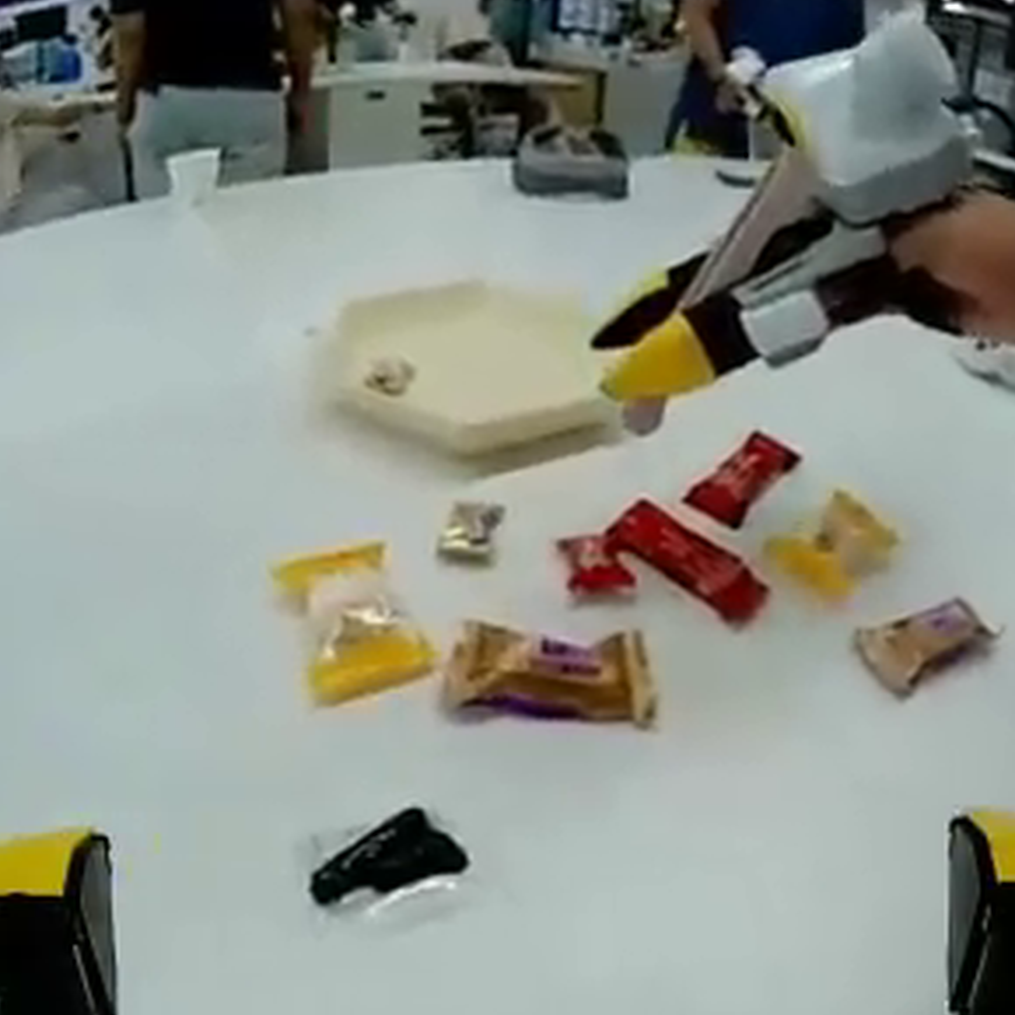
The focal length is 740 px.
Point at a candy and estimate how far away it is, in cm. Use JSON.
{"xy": [719, 575], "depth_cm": 34.6}
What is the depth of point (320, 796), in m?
0.25
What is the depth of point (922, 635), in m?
0.31
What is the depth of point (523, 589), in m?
0.35
